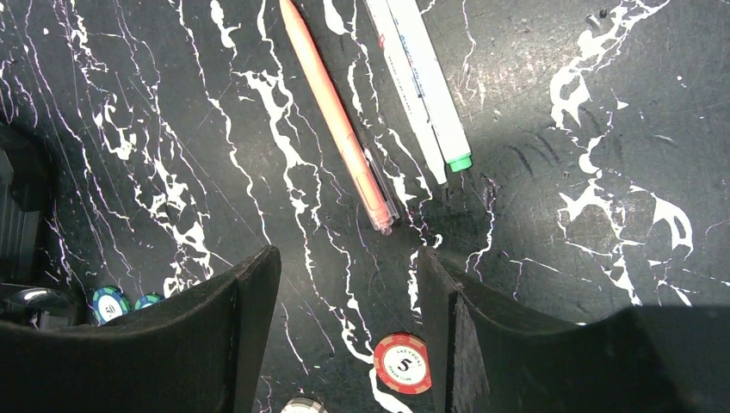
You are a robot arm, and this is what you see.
Along the tool's pointing axis, how far past the tip is the orange pen? Answer: 10.2cm
What's the spacing between the jaw tips and the red chip? Answer: 10.9cm
The orange pen sits on which side of the fingers, left or right? Answer: left
